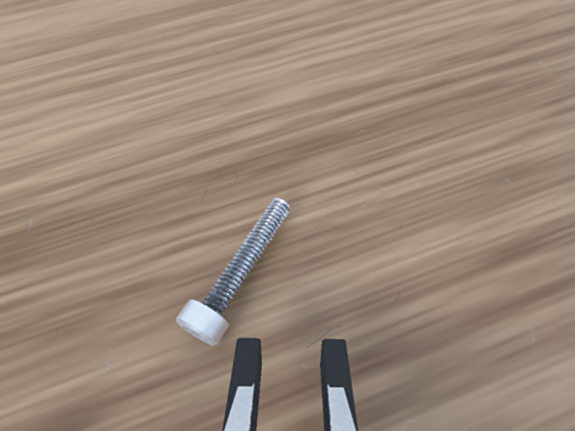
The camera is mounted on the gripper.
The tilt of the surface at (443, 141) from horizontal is 0°.
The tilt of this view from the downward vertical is 35°.
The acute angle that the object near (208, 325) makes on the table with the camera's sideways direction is 61°.
